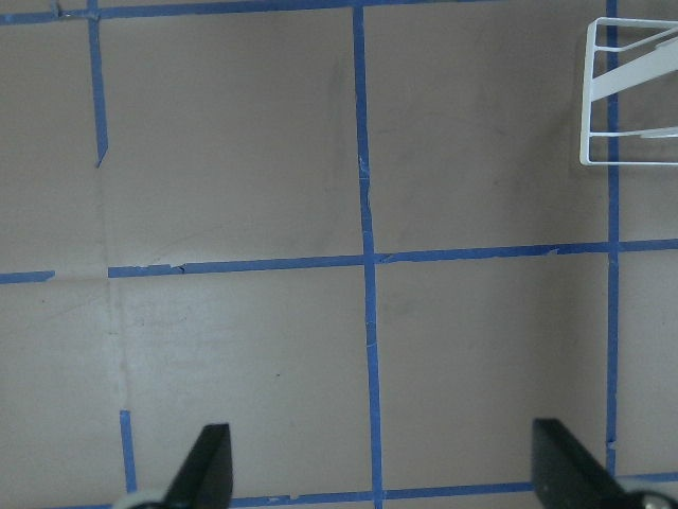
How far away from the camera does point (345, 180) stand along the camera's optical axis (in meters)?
0.465

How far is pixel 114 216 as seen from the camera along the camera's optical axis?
46.4 centimetres

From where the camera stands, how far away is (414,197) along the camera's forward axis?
46.9 centimetres

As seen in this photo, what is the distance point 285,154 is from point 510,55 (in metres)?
0.228

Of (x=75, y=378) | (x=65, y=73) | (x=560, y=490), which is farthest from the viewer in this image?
(x=75, y=378)

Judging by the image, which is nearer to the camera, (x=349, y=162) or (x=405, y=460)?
(x=349, y=162)

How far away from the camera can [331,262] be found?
0.473m

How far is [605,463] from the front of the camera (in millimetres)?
500

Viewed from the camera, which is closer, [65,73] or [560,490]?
[560,490]

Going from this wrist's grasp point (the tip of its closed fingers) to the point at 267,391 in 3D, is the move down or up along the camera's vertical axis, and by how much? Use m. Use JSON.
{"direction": "down", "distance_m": 0.076}

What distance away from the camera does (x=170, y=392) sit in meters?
0.483

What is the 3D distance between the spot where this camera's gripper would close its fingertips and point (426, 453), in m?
0.370

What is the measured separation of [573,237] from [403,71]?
0.227 metres

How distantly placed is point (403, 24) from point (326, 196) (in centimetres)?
17.2

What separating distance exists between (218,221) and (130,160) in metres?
0.098

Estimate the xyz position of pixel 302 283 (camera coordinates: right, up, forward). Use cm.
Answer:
(-3.6, -2.7, 47.5)

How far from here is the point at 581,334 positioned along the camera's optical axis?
485 mm

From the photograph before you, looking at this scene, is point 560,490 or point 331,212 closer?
point 560,490

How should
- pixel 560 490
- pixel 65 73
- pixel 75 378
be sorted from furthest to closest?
pixel 75 378 → pixel 65 73 → pixel 560 490

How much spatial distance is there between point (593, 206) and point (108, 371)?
0.497 metres

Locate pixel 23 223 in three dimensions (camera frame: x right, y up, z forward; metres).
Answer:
(-0.299, 0.031, 0.463)

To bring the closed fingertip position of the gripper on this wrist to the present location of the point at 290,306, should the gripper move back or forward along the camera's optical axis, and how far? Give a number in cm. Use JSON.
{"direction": "forward", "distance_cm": 31.6}

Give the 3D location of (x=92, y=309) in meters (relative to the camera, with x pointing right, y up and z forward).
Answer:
(-0.238, -0.051, 0.473)

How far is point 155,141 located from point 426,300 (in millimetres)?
297

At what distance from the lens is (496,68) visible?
457 mm

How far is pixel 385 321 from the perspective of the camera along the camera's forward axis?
0.480 metres

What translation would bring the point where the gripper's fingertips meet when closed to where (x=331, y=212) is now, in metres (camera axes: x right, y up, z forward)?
(-0.021, 0.099, 0.308)
